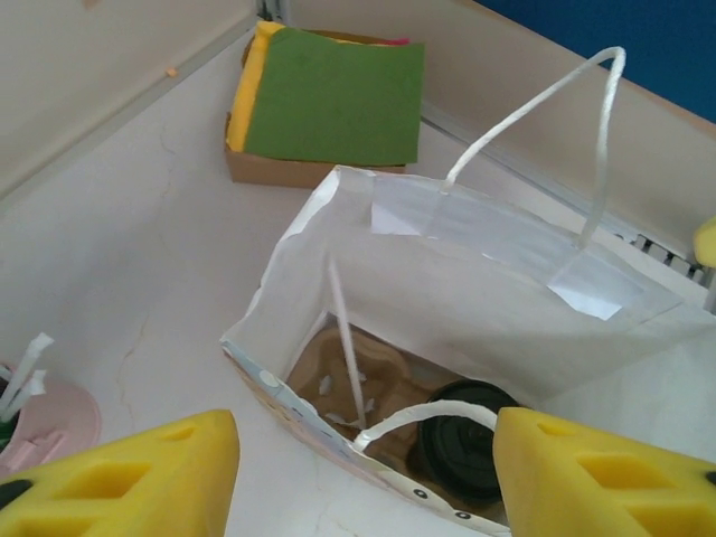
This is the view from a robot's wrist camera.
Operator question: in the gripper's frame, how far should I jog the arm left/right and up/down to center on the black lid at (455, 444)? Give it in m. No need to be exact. 0.07 m to the right / 0.18 m down.
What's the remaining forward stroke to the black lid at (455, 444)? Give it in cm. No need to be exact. ~16 cm.
